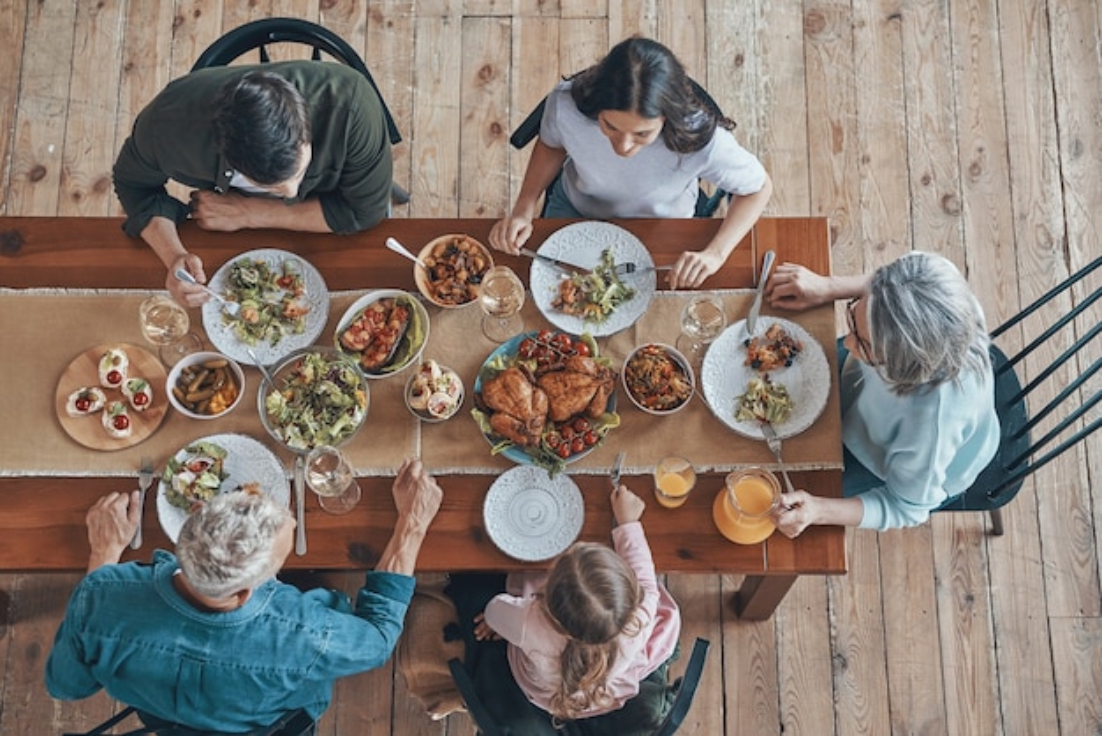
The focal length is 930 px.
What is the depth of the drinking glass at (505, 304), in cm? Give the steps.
Opposite edges: (501, 265), (501, 343)
Real span across the view ≈ 17.7 cm
Apparent span = 343 - 265 = 78 px
Depth = focal length · real span / apparent span = 930 · 17.7 / 78 = 211.0 cm
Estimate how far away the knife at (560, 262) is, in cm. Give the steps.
Opposite edges: (521, 251), (590, 273)
Real span across the view ≈ 16.8 cm
Apparent span = √((590 - 521)² + (273 - 251)²) = 72 px
Depth = focal length · real span / apparent span = 930 · 16.8 / 72 = 217.0 cm
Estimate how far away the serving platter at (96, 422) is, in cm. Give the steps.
Opposite edges: (53, 400), (168, 400)
Real span across the view ≈ 25.3 cm
Apparent span = 168 - 53 = 115 px
Depth = focal length · real span / apparent span = 930 · 25.3 / 115 = 204.6 cm
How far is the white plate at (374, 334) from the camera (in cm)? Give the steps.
Opposite edges: (333, 335), (429, 334)
Real span across the view ≈ 21.5 cm
Apparent span = √((429 - 333)² + (335 - 334)²) = 96 px
Depth = focal length · real span / apparent span = 930 · 21.5 / 96 = 208.3 cm
